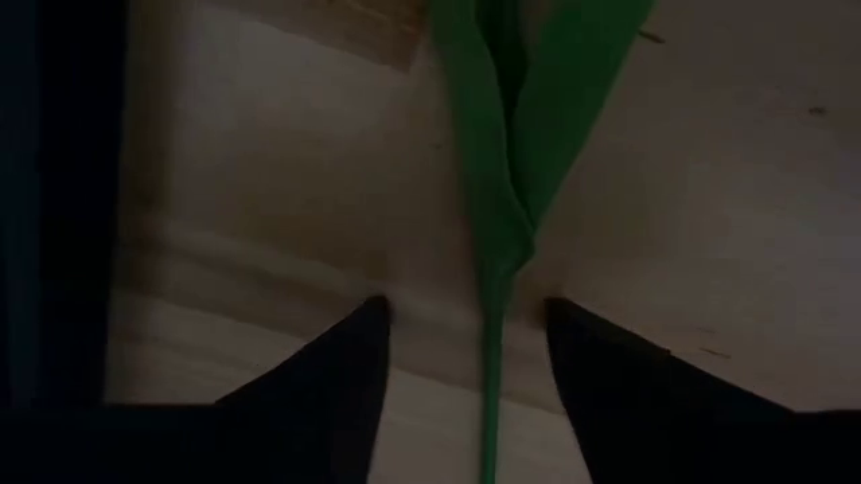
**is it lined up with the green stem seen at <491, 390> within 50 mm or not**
Yes.

